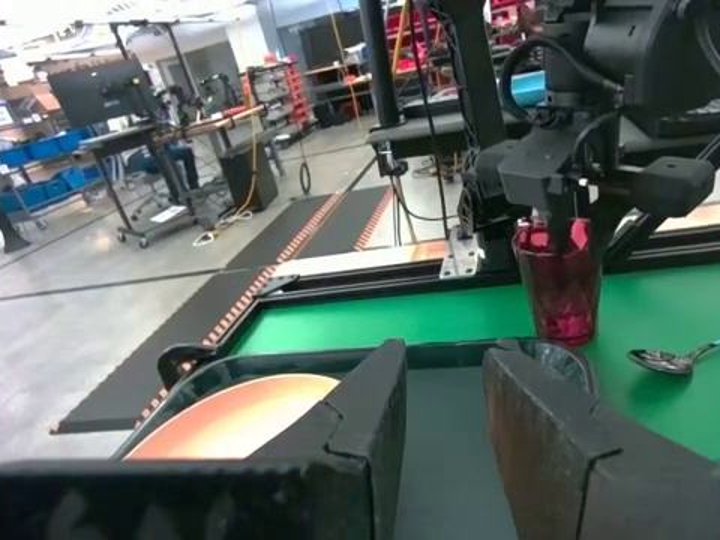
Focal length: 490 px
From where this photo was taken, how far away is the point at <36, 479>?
3.7cm
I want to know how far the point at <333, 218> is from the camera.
358.6cm
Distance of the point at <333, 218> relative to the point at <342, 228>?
30.9cm
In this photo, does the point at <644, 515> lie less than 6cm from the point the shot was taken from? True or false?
True
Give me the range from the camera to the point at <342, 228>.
330.4cm
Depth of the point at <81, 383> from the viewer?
243.1cm
